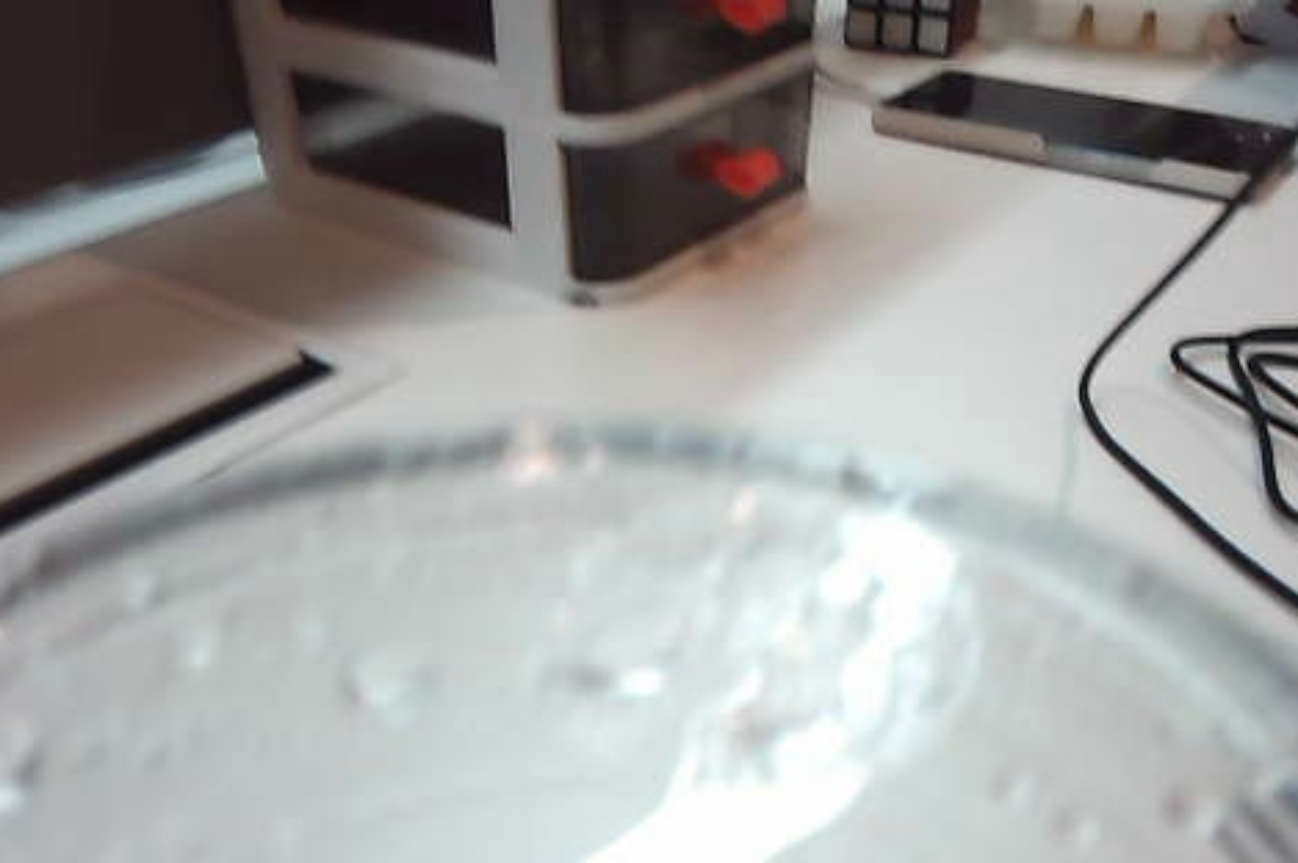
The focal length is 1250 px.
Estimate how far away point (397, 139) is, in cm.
41.1
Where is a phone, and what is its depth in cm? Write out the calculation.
Location: (1089, 134)
Edge pixels: (893, 96), (1274, 166)
Size in pixels = sqrt((1274 - 893)^2 + (166 - 96)^2) = 387 px
Actual size ≈ 15.8 cm
Depth = focal length * actual size / size in pixels = 1250 * 15.8 / 387 = 51.0 cm
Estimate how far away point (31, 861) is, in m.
0.21
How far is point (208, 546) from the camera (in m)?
0.29
